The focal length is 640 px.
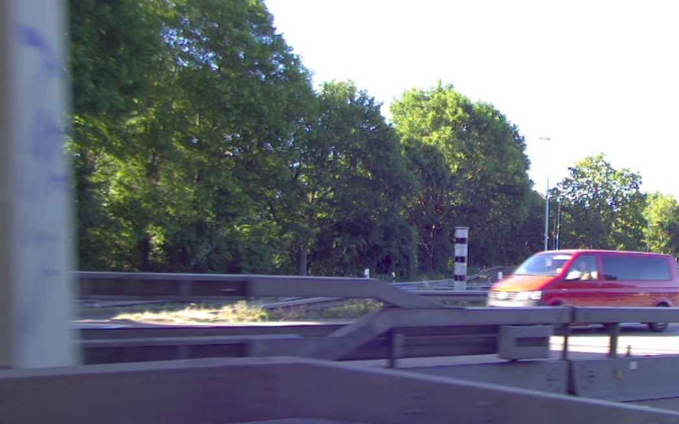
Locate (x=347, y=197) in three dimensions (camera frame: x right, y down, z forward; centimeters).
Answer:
(54, -76, 3537)

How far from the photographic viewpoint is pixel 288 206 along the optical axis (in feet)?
115

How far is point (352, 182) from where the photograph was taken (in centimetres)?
3450

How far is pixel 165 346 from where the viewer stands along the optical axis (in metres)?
4.94

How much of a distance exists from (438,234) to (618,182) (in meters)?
25.1

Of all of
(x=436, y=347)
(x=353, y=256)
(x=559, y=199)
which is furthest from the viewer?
(x=559, y=199)

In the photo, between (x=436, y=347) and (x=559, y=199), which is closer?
(x=436, y=347)

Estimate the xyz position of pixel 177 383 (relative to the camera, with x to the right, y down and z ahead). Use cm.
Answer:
(-155, 160, 634)

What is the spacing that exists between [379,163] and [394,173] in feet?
3.68

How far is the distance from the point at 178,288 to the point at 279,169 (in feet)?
85.8

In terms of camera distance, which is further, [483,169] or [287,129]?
[483,169]

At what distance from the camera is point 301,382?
5.26 m

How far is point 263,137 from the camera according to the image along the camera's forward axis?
31855mm

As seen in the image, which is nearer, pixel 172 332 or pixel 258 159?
pixel 172 332

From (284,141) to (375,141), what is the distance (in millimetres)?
9093

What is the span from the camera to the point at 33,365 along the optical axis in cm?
311

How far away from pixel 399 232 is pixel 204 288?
40.1m

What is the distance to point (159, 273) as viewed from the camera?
475cm

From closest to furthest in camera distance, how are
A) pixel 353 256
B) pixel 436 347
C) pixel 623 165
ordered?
1. pixel 436 347
2. pixel 353 256
3. pixel 623 165

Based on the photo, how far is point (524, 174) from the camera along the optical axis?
178 feet

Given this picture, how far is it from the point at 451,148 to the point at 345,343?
4668 cm

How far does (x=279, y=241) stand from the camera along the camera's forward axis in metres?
35.2

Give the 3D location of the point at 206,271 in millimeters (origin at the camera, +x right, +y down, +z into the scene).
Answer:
(-972, 431, 4921)
